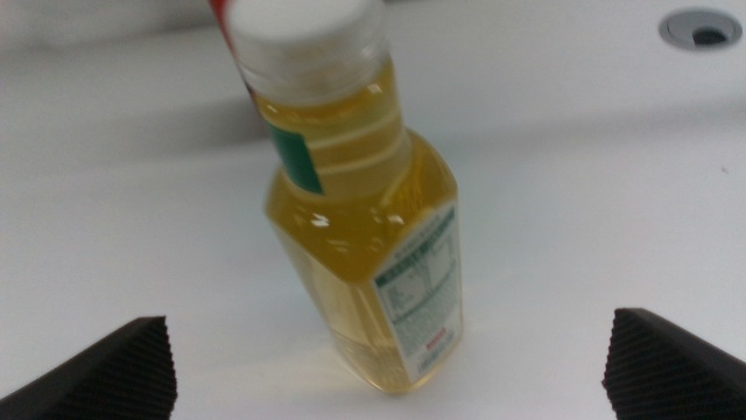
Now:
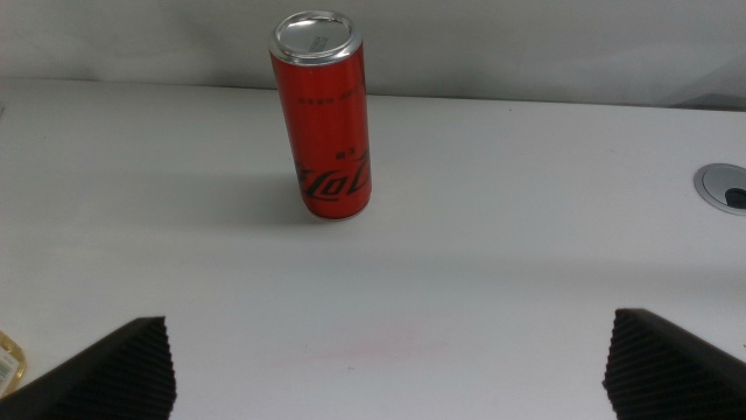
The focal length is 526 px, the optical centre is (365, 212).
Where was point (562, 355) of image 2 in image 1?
[537, 208]
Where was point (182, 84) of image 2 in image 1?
[135, 38]
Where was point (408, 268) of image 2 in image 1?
hidden
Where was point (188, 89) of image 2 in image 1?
[141, 41]
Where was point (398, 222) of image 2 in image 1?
hidden
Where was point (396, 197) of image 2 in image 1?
hidden
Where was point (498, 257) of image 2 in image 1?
[465, 133]
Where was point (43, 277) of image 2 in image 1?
[17, 228]
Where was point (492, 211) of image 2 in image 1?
[455, 94]
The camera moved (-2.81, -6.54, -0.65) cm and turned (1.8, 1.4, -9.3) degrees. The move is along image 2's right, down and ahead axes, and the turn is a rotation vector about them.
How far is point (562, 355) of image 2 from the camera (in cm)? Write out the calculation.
Match in image 1: (537, 208)
Lens distortion: small
Without the rotation = (537, 208) rotated by (-1.8, -1.4, 9.3) degrees = (520, 251)
Parallax in y = 251 - 355 = -104 px
Pixels from centre = 251 - 212 = 39 px
Depth = (focal length × move down - pixels from centre × move ahead) / parallax = (526 × (-6.54) - 39 × (-0.65)) / (-104) = (-3440.04 - (-25.35)) / (-104) = -3414.69 / (-104) = 32.8 cm
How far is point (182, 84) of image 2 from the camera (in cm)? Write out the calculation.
Match in image 1: (135, 38)
Lens distortion: small
Without the rotation = (135, 38) rotated by (-1.8, -1.4, 9.3) degrees = (152, 19)
Parallax in y = 19 - 84 = -65 px
Pixels from centre = 19 - 212 = -193 px
Depth = (focal length × move down - pixels from centre × move ahead) / parallax = (526 × (-6.54) - (-193) × (-0.65)) / (-65) = (-3440.04 - 125.45) / (-65) = -3565.49 / (-65) = 54.9 cm
